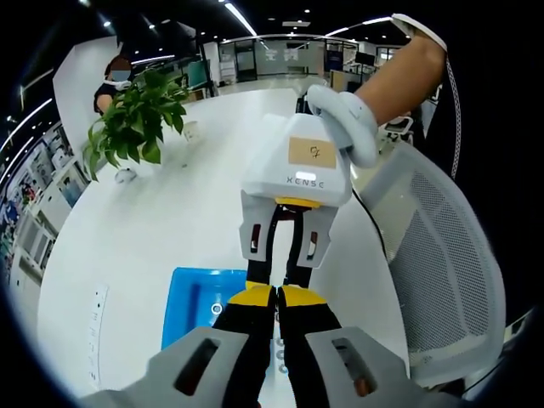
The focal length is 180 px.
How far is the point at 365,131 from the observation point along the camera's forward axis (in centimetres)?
8.6

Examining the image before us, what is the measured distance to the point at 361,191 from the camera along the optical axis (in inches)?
15.16

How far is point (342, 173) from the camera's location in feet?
0.288

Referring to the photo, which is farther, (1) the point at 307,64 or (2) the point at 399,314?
(1) the point at 307,64

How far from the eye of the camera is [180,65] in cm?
374.5

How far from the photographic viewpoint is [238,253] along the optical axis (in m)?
0.301

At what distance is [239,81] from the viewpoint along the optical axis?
519.8cm

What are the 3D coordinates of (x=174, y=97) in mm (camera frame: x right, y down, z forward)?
(-290, -308, 389)

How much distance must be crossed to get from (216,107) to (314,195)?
1.201 meters

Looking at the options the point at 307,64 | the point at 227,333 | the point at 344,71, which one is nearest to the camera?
the point at 227,333

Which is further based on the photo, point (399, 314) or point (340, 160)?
point (399, 314)

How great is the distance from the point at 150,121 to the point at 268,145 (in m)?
0.463

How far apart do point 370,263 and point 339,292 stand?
7.9cm

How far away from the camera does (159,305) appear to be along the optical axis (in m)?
0.226

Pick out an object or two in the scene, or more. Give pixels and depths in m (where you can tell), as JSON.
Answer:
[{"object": "washer", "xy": [218, 309]}, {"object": "tan sticker", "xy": [310, 153], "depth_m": 0.088}]

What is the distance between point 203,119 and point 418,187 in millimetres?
997

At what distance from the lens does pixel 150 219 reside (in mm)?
367

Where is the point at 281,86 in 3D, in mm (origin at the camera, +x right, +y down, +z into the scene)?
(177, -3162, 4059)
